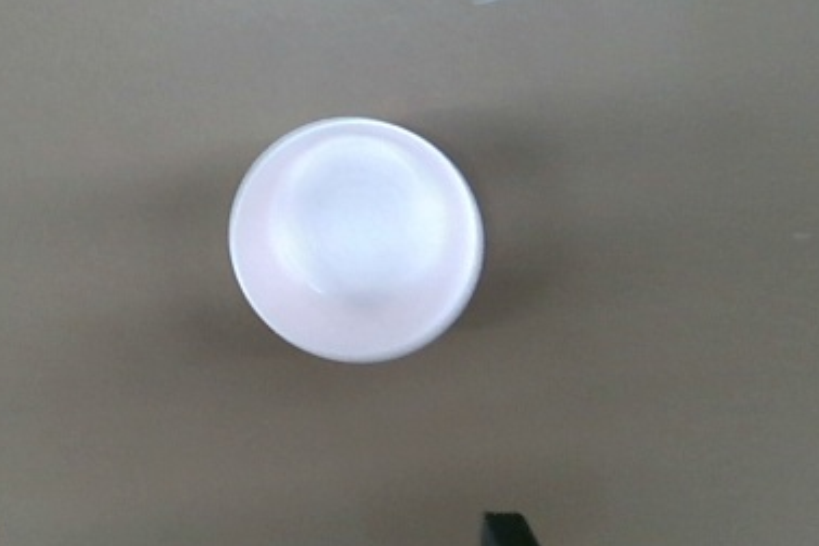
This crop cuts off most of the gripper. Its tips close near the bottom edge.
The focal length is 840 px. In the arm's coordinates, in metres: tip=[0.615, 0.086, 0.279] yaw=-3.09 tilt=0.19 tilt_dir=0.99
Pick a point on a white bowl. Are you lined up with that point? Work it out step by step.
White bowl: pixel (356, 226)
Where the gripper would land: (332, 201)
Gap right in the picture ≈ 0.013 m
Gap up in the picture ≈ -0.014 m
Picture right, in the arm's axes = (cos(yaw), sin(yaw)) = (cos(-3.09), sin(-3.09)) = (-0.999, -0.052)
Picture up, in the arm's axes = (-sin(yaw), cos(yaw)) = (0.052, -0.999)
Move = gap right × picture right + gap up × picture up = 0.013 × (-0.999, -0.052) + (-0.014) × (0.052, -0.999) = (-0.014, 0.013) m
Goal = tip + move = (0.615, 0.086) + (-0.014, 0.013) = (0.601, 0.099) m
Distance to move = √((-0.014)² + 0.013²) = 0.019 m
Lined up (within 0.02 m)? 0.019 < 0.02, so yes
